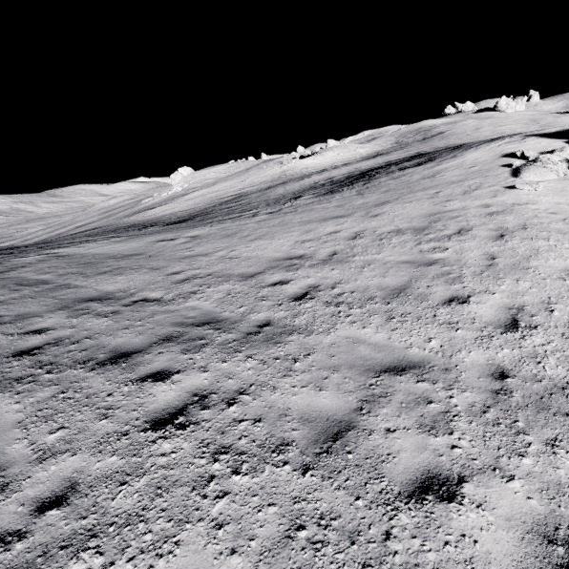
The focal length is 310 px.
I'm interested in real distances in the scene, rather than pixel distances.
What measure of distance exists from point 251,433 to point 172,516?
3.88 feet

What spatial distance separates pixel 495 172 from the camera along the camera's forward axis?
1391 cm

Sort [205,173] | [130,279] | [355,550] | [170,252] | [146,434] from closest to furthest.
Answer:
1. [355,550]
2. [146,434]
3. [130,279]
4. [170,252]
5. [205,173]

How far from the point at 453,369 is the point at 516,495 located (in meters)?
1.91

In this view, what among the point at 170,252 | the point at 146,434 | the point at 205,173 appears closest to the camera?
the point at 146,434

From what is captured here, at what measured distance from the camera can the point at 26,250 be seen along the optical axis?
20.1m

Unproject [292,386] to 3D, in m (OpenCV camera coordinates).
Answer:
(0.12, 1.55, 4.60)

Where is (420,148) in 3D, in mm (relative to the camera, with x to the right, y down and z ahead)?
(15650, -15638, 35757)

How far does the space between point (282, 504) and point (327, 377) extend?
6.58ft

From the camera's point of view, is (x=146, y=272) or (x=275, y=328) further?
(x=146, y=272)

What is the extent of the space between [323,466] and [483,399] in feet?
7.87

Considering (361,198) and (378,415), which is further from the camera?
(361,198)

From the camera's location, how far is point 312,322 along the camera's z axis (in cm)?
635

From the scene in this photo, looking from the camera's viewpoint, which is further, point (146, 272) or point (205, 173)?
point (205, 173)

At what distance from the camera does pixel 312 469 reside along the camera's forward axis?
3327 mm

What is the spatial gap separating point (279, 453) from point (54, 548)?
226 cm

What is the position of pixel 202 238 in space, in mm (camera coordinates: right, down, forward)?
(-3940, -2221, 14743)

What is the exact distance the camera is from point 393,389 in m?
4.37

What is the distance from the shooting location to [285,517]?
9.46 feet

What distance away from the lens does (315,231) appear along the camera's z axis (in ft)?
38.9

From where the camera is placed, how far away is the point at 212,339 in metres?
6.03

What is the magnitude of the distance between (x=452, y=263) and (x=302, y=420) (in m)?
5.90

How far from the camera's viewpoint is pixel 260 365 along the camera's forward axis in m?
5.11
